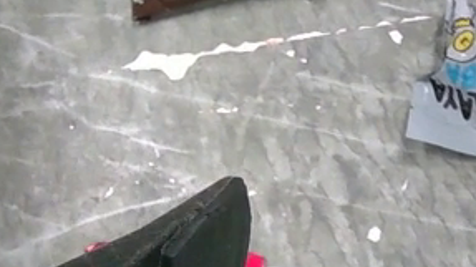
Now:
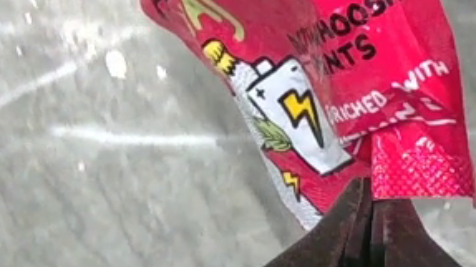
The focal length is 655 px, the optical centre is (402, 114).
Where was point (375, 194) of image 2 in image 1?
moved
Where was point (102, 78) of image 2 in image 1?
hidden
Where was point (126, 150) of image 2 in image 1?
hidden
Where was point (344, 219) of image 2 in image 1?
on the gripper
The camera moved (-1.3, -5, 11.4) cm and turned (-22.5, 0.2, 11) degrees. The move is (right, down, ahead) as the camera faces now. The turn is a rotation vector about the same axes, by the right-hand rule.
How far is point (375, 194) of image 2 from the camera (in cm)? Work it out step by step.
In image 1: it moved, so can't triangulate
Depth ≈ 13.2 cm
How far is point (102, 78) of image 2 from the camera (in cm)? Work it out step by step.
In image 1: hidden, so can't triangulate
Depth ≈ 22.3 cm
